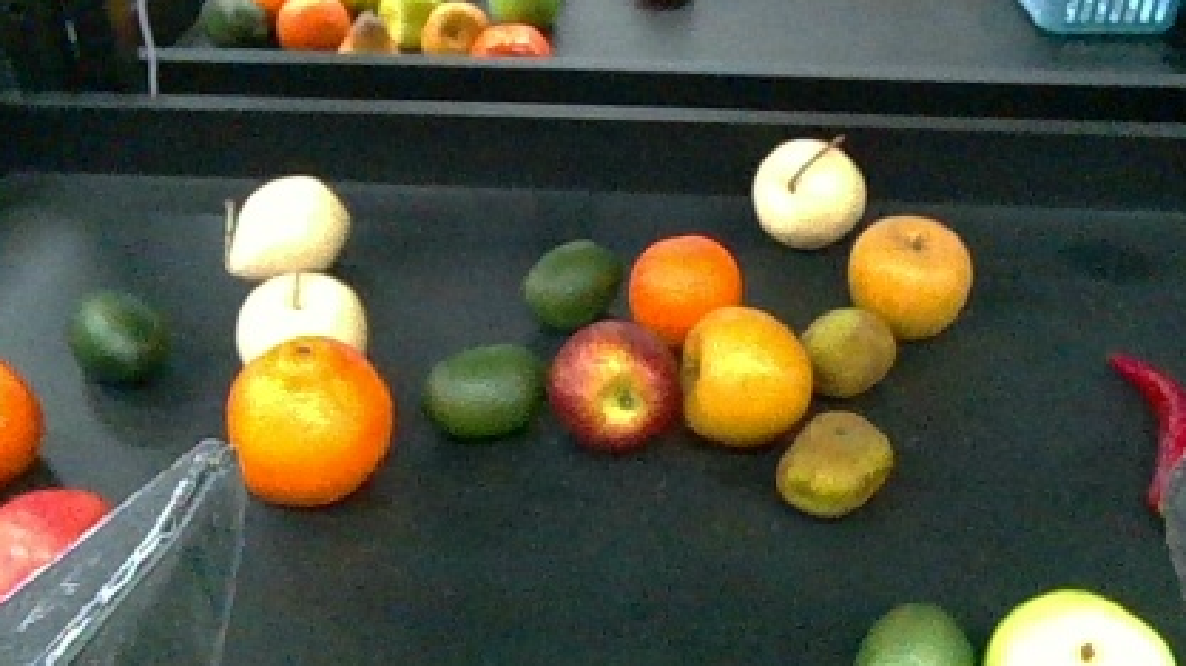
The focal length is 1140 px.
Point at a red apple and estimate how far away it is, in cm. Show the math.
Position in the image: (612, 377)
Endpoints: (568, 338), (661, 431)
Span in pixels = sqrt((661 - 568)^2 + (431 - 338)^2) = 132 px
Real span: about 8.2 cm
Distance = focal length * real span / span in pixels = 1140 * 8.2 / 132 = 70.8 cm
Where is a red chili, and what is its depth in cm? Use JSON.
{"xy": [1181, 419], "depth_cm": 71.4}
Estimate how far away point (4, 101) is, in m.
1.014
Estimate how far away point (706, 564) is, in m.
0.638
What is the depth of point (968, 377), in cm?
78.1
